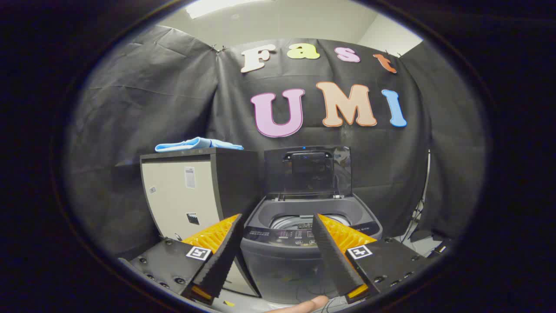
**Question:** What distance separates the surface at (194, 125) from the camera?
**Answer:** 677 mm.

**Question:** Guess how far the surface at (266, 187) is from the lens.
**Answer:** 586 mm.

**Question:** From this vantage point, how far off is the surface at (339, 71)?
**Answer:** 653 mm.

